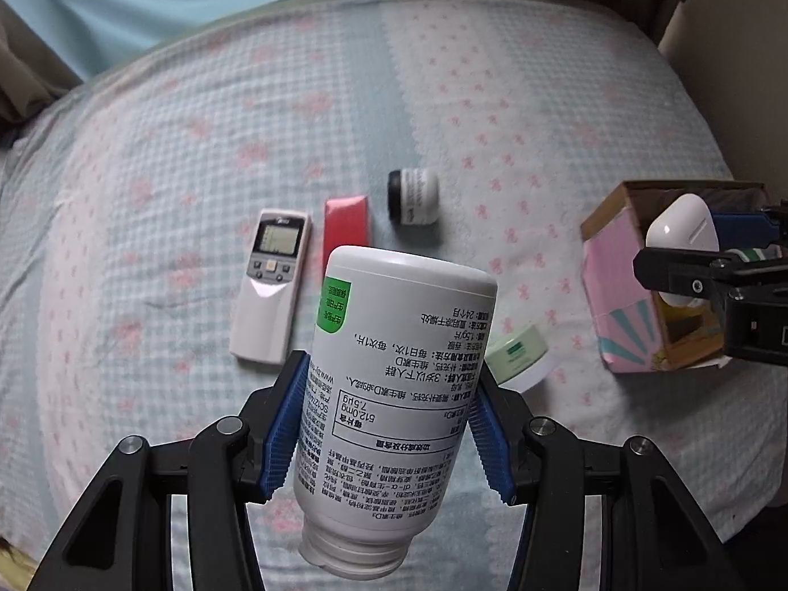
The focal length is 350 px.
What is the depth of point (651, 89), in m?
0.433
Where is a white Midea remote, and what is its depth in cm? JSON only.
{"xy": [262, 319], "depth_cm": 33.8}
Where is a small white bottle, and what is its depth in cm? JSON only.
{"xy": [401, 334], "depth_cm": 7.9}
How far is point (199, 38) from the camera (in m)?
0.487
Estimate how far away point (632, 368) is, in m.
0.264
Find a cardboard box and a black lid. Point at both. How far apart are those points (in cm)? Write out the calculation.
Cardboard box: at (644, 334), depth ~ 24.5 cm
Black lid: at (394, 180), depth ~ 33.9 cm
Gap in the image plane ~ 26.4 cm
Depth gap = 33.9 - 24.5 = 9.4 cm
Distance = sqrt(gap in the image plane**2 + depth gap**2) = sqrt(26.4**2 + 9.4**2) = 28.0 cm
